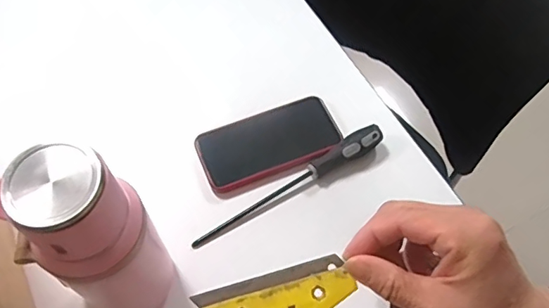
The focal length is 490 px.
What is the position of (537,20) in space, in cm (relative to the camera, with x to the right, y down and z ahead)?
(33.2, -16.9, 62.0)

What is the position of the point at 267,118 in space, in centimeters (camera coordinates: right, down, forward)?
(-0.9, -4.1, 56.3)

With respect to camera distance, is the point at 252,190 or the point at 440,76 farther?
the point at 440,76

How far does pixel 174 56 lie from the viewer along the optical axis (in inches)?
26.21

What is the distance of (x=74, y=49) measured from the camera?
2.203 feet

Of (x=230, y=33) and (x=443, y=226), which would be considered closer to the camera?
(x=443, y=226)

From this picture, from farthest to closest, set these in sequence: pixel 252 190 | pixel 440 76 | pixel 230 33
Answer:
pixel 440 76
pixel 230 33
pixel 252 190

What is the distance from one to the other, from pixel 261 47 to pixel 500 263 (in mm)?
464

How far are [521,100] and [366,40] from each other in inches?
10.99

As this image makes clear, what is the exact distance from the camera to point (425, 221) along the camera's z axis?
26.9cm

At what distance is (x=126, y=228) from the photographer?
35.3cm

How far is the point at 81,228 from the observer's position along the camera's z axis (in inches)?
12.75

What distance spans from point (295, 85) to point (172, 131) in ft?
0.54

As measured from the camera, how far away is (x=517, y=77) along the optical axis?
687 millimetres

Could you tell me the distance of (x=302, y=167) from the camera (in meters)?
0.54

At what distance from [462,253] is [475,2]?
1.758 ft

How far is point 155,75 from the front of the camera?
65.1 centimetres

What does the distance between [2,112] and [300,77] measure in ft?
1.20

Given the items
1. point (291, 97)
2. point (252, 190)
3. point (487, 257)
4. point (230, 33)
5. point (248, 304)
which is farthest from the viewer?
point (230, 33)

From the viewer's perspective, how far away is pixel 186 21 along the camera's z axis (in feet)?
2.27

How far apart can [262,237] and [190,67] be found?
263 millimetres

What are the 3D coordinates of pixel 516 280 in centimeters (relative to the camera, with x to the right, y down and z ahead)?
(12.8, 6.7, 26.2)

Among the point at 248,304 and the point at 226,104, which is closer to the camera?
the point at 248,304
